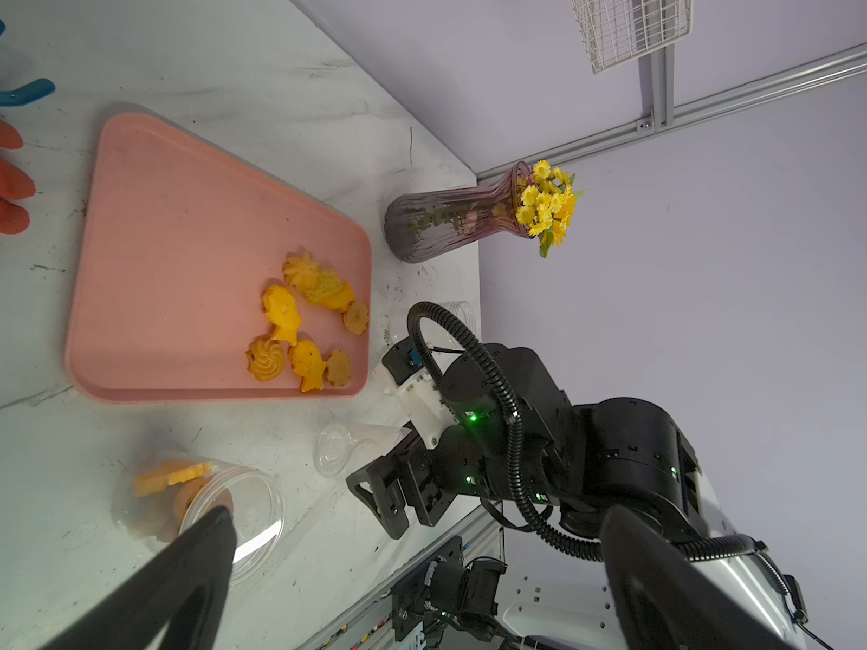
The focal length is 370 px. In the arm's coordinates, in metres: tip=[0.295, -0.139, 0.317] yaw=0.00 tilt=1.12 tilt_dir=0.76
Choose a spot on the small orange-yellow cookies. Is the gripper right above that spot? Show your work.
Small orange-yellow cookies: at (283, 308)
Where the gripper would land: (70, 449)
Offset right in the picture ≈ 0.146 m
Offset up in the picture ≈ 0.122 m
Picture right, in the arm's axes = (cos(yaw), sin(yaw)) = (cos(0.00), sin(0.00)) = (1.000, 0.000)
Picture up, in the arm's axes = (-sin(yaw), cos(yaw)) = (0.000, 1.000)
Move = offset right × picture right + offset up × picture up = 0.146 × (1.000, 0.000) + 0.122 × (0.000, 1.000) = (0.146, 0.122) m
Target = tip + move = (0.295, -0.139) + (0.146, 0.122) = (0.441, -0.017) m
Distance to move = √(0.146² + 0.122²) = 0.190 m
Lined up (within 0.02 m)? 0.190 ≥ 0.02, so no
